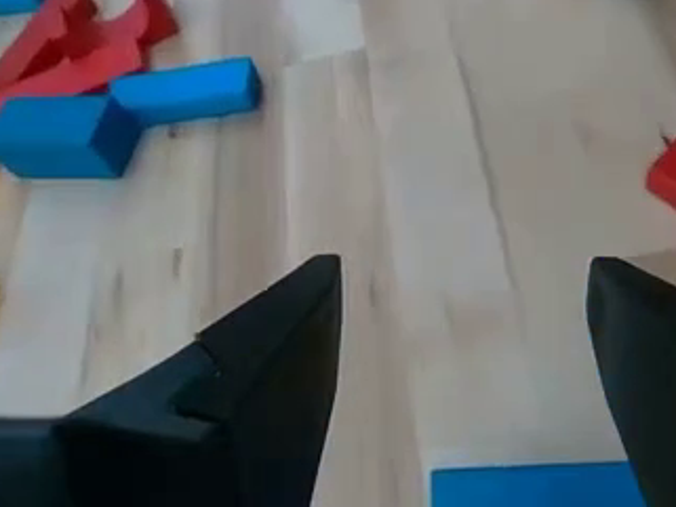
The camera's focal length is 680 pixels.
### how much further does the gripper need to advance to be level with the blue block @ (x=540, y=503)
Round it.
Approx. 0.06 metres.

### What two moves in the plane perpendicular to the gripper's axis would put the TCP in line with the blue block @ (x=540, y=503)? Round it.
The gripper should go 0.03 metres to the right and 0.11 metres down.

